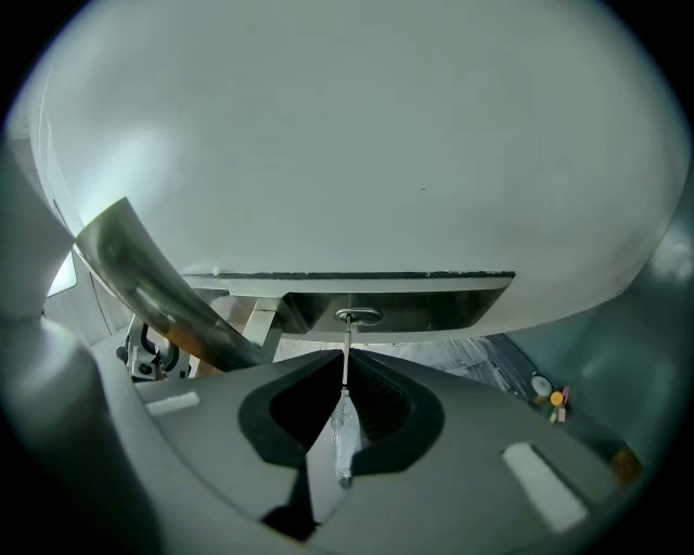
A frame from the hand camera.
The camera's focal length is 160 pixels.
(1) Point to the lock cylinder, then give the depth in cm.
Solution: <358, 314>, 13.2 centimeters
